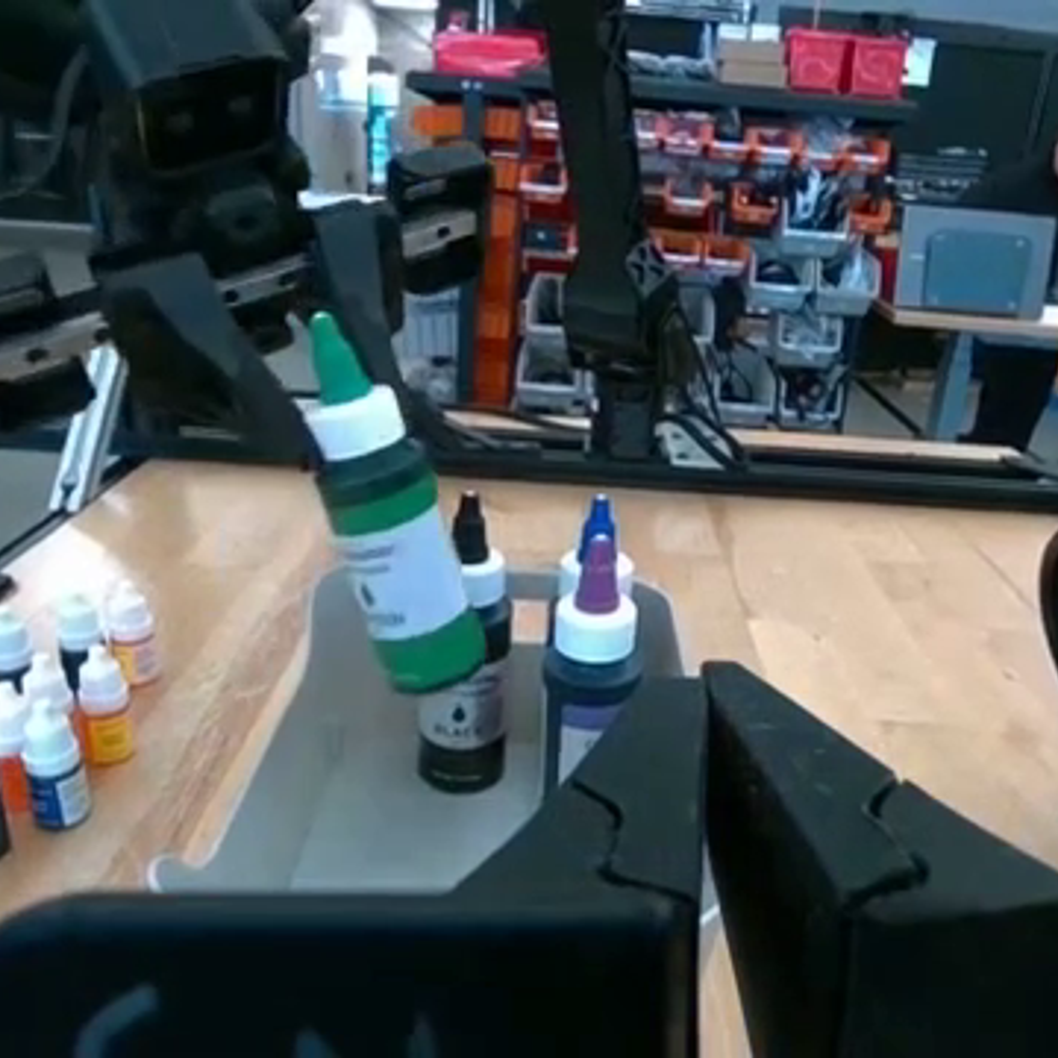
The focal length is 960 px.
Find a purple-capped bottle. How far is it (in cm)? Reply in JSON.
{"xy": [592, 665], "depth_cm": 31.4}
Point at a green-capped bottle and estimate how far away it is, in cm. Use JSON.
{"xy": [377, 483], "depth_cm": 27.2}
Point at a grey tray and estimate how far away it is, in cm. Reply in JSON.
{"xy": [345, 827], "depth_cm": 35.3}
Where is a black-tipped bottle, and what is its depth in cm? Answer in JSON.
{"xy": [462, 715], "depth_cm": 35.9}
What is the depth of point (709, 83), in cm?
206.8
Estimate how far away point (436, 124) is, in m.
2.456
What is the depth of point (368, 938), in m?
0.036
